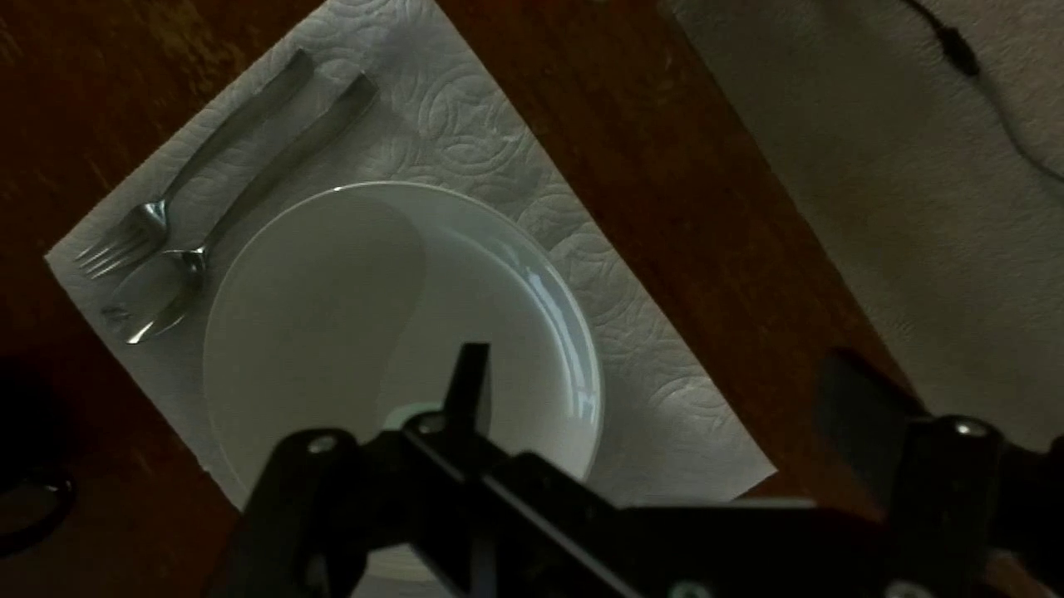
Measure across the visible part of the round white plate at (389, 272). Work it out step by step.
Real size ≈ 20.7 cm
Edges: (206, 339), (587, 327)
Size in pixels = sqrt((587 - 206)^2 + (339 - 327)^2) = 381 px
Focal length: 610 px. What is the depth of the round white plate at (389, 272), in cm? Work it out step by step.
Distance = focal length * real size / size in pixels = 610 * 20.7 / 381 = 33.1 cm
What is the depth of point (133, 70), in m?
0.346
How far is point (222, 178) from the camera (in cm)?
34.5
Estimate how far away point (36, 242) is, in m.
0.372
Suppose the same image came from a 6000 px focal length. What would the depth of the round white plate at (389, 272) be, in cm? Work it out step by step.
Distance = focal length * real size / size in pixels = 6000 * 20.7 / 381 = 326.0 cm
